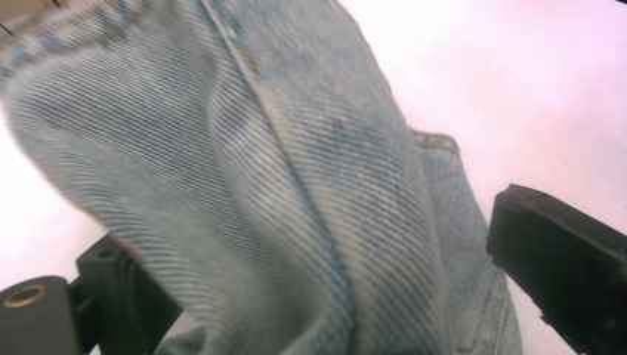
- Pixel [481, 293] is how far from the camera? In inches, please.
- About 4.8 inches.
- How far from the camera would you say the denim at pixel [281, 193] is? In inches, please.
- About 2.3 inches.
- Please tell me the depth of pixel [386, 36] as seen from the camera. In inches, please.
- About 10.9 inches.
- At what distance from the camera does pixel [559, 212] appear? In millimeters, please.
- About 68 millimeters.
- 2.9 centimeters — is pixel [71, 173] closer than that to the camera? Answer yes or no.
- No.
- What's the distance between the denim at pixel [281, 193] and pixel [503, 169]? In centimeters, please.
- About 18.9 centimeters.
